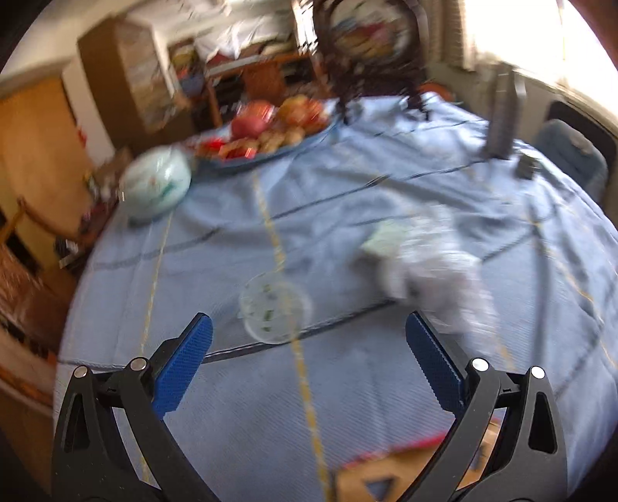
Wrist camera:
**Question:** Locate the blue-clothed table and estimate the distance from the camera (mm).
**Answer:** 239,406, 138 mm

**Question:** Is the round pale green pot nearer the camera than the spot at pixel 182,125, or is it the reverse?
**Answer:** the round pale green pot

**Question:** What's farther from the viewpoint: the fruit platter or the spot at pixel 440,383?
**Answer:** Looks like the fruit platter.

